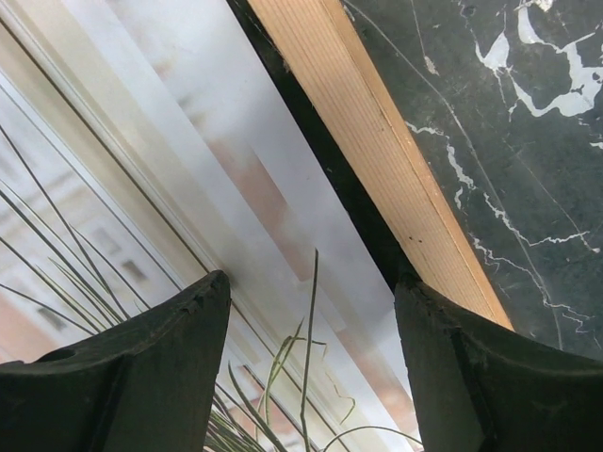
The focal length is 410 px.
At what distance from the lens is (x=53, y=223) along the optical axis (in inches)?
5.47

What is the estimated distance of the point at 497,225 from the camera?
0.460 ft

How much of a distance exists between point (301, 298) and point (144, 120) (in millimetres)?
80

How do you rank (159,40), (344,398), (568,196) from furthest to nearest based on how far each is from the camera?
(344,398), (568,196), (159,40)

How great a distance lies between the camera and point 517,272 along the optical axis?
14.9cm

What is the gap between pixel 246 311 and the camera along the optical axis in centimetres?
15.5

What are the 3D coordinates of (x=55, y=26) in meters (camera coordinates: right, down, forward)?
(-0.067, -0.054, 0.112)

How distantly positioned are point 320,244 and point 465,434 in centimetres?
7.6

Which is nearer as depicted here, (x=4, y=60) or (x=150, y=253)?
(x=4, y=60)

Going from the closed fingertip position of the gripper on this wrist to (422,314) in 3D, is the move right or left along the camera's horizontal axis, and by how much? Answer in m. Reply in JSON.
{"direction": "right", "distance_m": 0.030}

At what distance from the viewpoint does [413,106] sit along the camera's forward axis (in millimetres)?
123

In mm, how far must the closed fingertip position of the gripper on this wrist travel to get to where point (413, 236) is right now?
40

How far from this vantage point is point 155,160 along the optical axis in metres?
0.128

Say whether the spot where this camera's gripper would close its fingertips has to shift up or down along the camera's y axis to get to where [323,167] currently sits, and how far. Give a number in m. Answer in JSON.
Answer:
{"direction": "up", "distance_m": 0.038}

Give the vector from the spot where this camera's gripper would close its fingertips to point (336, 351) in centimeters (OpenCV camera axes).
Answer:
(1.1, 3.2, 1.4)

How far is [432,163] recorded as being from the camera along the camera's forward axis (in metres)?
0.131

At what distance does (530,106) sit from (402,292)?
70 mm

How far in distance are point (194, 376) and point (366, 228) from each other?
0.233 ft

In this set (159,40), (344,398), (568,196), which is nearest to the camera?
(159,40)

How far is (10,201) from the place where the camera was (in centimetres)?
13.5

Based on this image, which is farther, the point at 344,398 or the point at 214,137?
the point at 344,398

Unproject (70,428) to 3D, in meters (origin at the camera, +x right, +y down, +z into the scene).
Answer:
(-0.032, 0.028, 0.057)

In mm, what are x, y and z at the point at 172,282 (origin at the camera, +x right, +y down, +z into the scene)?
(-46, 21, 149)

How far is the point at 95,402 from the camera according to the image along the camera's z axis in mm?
61

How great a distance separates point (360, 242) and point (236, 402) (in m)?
0.094

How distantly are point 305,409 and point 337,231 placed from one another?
0.090m

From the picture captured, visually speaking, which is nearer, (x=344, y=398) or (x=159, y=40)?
(x=159, y=40)
